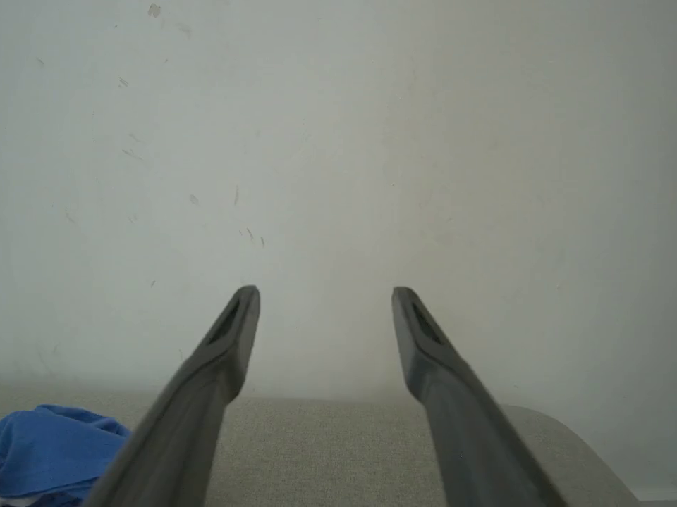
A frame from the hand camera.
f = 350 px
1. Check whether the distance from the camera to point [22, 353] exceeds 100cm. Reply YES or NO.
NO
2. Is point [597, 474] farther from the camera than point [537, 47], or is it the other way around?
My answer is point [537, 47].
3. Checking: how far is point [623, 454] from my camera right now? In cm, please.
Somewhere near 56cm.
